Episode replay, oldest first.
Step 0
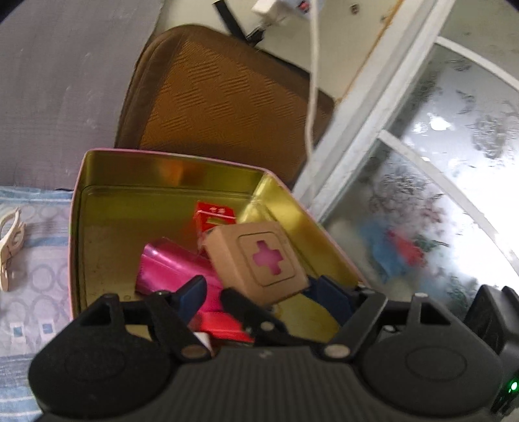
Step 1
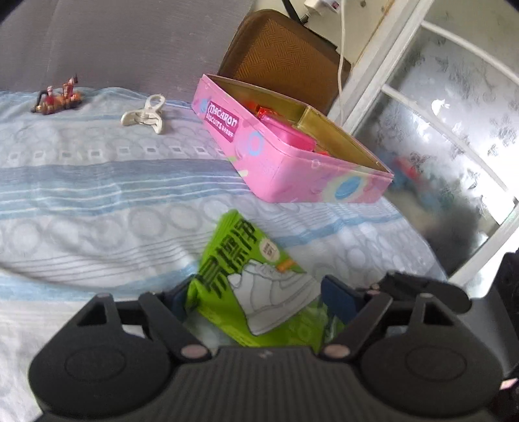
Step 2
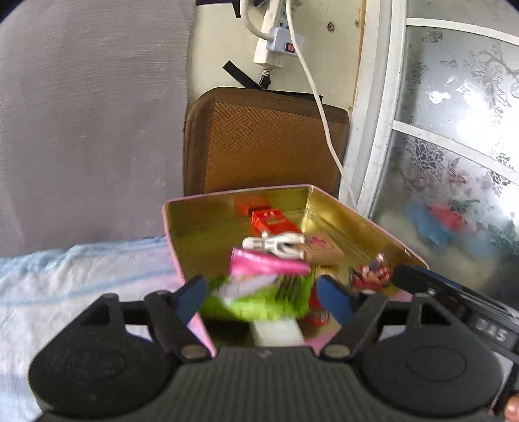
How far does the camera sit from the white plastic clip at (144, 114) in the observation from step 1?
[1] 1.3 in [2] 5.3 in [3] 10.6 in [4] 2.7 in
[3] 10.6 in
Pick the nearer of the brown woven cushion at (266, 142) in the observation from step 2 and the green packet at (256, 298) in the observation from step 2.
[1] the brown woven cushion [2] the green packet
[2] the green packet
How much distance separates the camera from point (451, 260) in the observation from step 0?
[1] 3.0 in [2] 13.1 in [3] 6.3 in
[2] 13.1 in
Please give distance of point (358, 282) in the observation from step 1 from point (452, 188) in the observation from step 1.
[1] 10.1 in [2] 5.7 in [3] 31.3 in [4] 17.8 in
[4] 17.8 in
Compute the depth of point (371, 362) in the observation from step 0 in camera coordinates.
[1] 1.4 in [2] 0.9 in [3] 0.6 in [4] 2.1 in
[4] 2.1 in
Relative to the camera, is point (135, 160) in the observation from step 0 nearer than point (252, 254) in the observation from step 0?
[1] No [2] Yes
[1] No
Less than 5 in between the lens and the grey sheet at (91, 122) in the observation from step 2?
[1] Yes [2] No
[2] No
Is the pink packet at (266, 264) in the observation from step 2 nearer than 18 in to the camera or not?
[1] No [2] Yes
[2] Yes
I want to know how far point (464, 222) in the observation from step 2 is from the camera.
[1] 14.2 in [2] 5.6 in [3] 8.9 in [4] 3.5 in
[1] 14.2 in
